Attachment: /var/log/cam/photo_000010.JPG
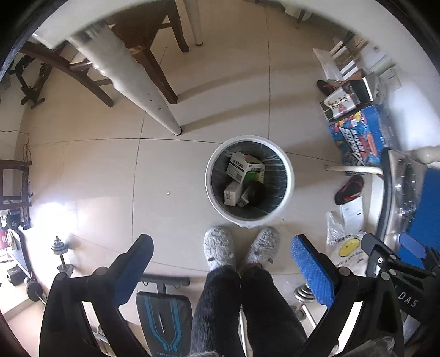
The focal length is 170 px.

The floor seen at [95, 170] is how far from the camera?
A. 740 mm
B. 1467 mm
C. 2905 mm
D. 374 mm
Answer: A. 740 mm
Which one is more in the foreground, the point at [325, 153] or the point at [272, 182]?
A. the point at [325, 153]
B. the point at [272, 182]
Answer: B. the point at [272, 182]
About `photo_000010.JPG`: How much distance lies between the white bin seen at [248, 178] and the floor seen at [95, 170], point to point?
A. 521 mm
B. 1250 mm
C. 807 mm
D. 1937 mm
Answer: C. 807 mm
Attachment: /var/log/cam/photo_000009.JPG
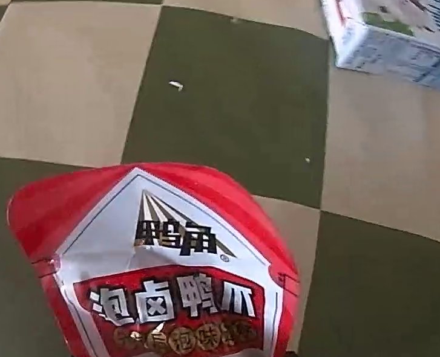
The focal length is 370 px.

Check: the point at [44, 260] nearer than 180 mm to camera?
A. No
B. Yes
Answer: B. Yes
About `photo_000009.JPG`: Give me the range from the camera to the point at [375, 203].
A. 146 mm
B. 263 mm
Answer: A. 146 mm
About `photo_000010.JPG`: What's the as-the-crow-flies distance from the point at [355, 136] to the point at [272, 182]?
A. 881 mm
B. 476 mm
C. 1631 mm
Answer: B. 476 mm
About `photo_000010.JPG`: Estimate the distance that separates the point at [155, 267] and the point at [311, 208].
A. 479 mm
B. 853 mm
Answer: B. 853 mm
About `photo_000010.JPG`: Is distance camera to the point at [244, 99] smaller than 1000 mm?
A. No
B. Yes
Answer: B. Yes
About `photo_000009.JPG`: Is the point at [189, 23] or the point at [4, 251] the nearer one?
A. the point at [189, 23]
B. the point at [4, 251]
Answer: B. the point at [4, 251]
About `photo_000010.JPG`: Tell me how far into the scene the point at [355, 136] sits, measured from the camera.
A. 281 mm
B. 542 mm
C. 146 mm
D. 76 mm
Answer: B. 542 mm
